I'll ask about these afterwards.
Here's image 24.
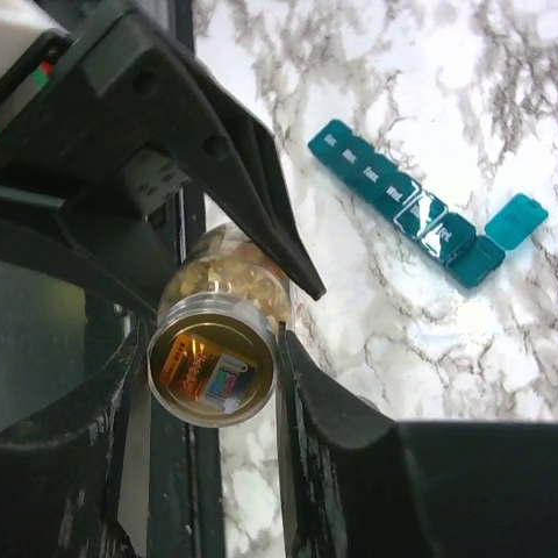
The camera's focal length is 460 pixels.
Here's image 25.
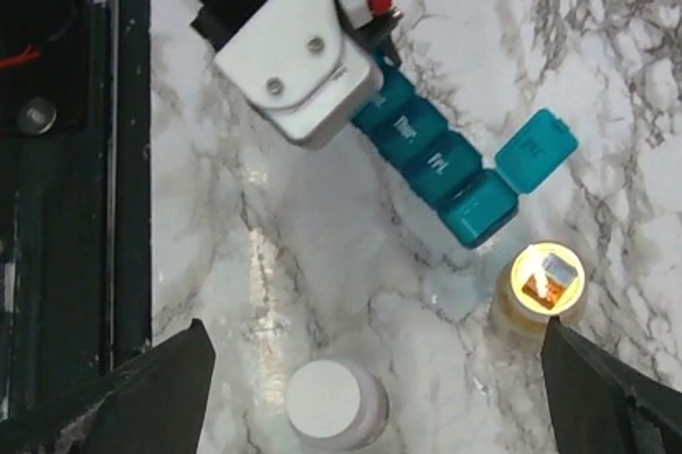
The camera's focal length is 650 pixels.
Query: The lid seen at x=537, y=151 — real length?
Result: Approximately 4.3 centimeters.
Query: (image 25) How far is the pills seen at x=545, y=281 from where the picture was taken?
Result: Roughly 32.0 centimeters.
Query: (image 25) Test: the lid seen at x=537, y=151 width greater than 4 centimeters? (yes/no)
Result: no
